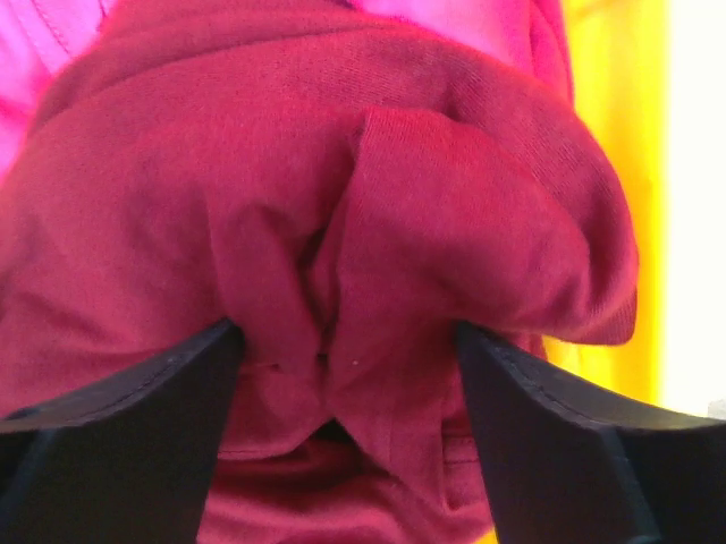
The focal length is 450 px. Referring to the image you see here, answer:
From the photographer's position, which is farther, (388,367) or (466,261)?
(388,367)

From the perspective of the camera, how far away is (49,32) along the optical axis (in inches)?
5.23

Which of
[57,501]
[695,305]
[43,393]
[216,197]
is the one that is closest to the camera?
[57,501]

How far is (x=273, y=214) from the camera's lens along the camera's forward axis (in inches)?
4.10

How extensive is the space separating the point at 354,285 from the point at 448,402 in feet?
0.187

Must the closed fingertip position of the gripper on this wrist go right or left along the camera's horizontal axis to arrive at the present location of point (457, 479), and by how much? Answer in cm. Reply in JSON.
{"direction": "right", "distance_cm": 3.6}

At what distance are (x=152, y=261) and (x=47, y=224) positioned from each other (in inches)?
1.07

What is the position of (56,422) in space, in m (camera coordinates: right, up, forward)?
(-0.047, -0.022, 0.066)

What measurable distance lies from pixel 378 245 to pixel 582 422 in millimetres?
57

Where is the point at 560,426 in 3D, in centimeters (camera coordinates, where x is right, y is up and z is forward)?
(3.1, -2.4, 7.0)

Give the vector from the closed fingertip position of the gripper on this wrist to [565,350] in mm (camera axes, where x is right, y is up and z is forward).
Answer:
(74, -9, 3)

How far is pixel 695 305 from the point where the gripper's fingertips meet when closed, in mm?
130

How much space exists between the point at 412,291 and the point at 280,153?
0.046 metres

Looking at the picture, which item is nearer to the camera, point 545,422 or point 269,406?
point 545,422

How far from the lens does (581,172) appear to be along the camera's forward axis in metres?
0.108

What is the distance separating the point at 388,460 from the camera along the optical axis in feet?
0.464

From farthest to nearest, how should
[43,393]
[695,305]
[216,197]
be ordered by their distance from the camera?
[695,305] → [43,393] → [216,197]

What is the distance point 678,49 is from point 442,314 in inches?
4.40

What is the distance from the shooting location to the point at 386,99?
0.102 m

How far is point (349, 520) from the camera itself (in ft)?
0.470

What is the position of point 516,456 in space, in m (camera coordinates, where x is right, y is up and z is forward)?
(0.031, -0.037, 0.091)

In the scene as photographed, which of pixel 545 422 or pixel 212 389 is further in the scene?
pixel 212 389

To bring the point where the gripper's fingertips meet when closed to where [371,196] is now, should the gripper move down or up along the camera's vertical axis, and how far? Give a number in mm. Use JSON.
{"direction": "up", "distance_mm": 34}

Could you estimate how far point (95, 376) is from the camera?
12.5cm

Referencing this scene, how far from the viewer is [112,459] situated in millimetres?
73

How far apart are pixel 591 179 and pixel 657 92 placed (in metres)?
0.056

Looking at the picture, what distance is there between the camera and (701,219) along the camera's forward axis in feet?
0.503
